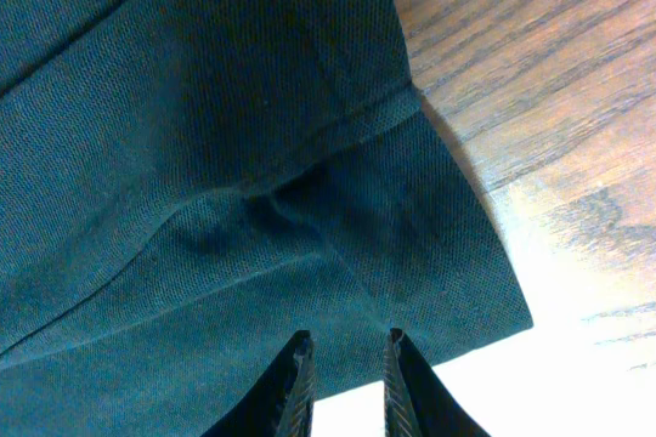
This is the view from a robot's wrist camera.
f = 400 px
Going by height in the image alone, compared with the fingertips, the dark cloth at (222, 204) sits higher.
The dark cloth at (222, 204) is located 2 inches from the end effector's fingertips.
